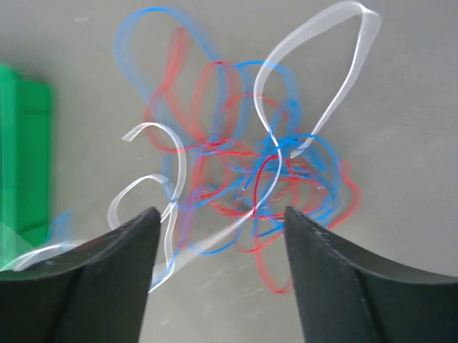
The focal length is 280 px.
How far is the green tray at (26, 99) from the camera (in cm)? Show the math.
Real span ~ 20.1 cm
Edge pixels: (26, 78), (26, 242)
Span in the image = 242 - 78 = 164 px
Depth = focal length * real span / span in the image = 280 * 20.1 / 164 = 34.3 cm
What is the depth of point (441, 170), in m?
0.204
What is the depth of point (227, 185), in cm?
27.5
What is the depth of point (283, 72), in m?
0.240
